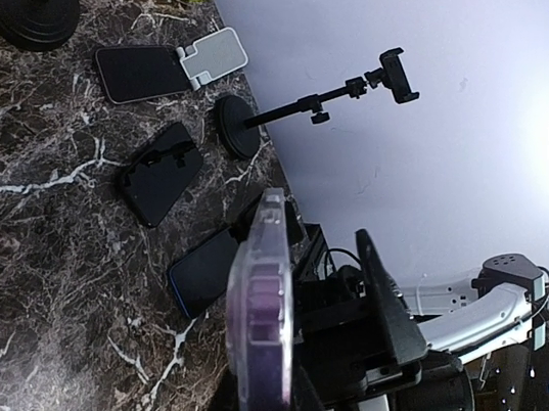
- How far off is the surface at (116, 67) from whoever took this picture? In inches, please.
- Around 14.0 in
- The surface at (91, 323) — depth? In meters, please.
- Around 0.283 m
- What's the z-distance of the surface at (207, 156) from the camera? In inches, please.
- Around 19.3 in
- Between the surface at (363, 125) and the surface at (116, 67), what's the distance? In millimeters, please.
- Around 487 mm
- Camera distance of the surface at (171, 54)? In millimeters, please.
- Around 443 mm
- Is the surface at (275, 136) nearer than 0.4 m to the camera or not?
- No
